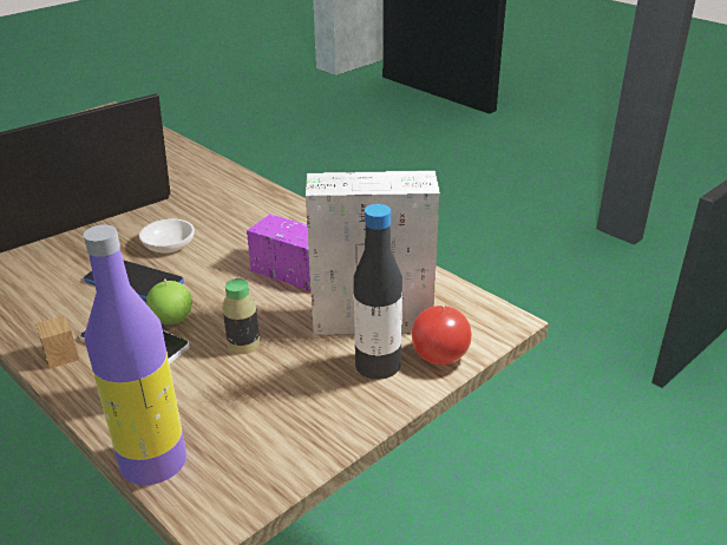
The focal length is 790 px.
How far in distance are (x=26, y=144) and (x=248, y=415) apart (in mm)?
586

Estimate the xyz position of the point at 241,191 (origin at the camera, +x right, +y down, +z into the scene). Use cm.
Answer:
(-22.4, -14.8, 146.7)

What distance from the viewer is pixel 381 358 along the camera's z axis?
3.289 feet

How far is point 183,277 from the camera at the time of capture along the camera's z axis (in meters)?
1.215

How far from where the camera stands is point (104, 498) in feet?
5.875

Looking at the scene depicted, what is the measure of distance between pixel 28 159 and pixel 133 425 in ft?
1.969

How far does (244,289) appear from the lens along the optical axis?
1.026m

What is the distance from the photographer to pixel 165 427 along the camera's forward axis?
2.787 ft

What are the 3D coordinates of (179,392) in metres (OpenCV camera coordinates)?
(-0.233, 0.152, 1.006)

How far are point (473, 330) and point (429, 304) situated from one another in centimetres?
8.0

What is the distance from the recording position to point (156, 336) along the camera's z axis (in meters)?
0.798

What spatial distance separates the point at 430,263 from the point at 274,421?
28.7 centimetres

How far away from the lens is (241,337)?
105.3cm

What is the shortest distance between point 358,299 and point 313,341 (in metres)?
0.151

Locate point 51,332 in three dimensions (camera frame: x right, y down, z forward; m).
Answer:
(-0.405, 0.078, 1.033)

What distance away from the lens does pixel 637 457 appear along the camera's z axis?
6.156ft

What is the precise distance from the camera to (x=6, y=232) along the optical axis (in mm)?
1281
